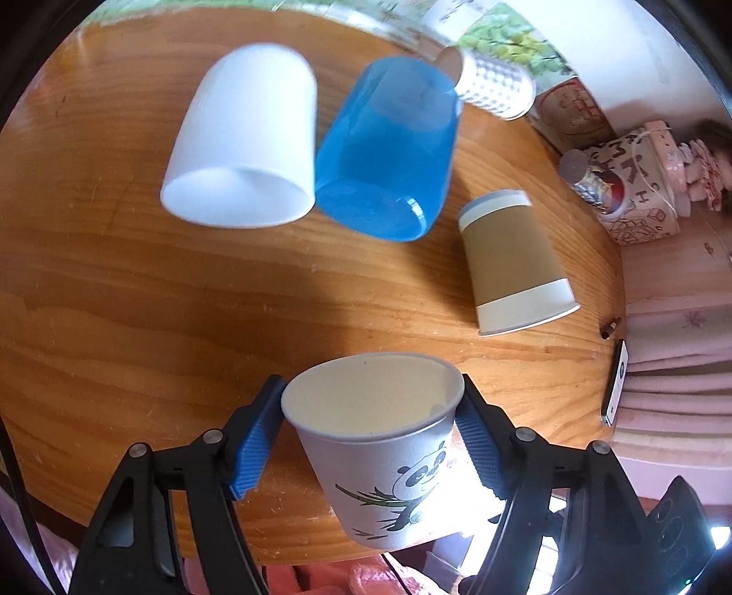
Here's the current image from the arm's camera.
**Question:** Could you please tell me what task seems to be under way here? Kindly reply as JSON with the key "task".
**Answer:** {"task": "using a gripper to handle a cup at a table with several other cups"}

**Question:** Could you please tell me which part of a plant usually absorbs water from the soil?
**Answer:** The roots usually absorb water from the soil.

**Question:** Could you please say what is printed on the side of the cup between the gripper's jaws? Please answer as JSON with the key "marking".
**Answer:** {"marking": "a panda with green leaves"}

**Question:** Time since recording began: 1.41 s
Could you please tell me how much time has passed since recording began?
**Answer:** 1.41 s

**Question:** Which is more close to camera, the wooden table seen at 137,298 or the panda paper cup seen at 389,462?
**Answer:** The panda paper cup.

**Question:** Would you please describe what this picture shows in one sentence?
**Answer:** A black gripper holds a cup at the edge of a wooden table, where several other cups are standing upside down or lying about.

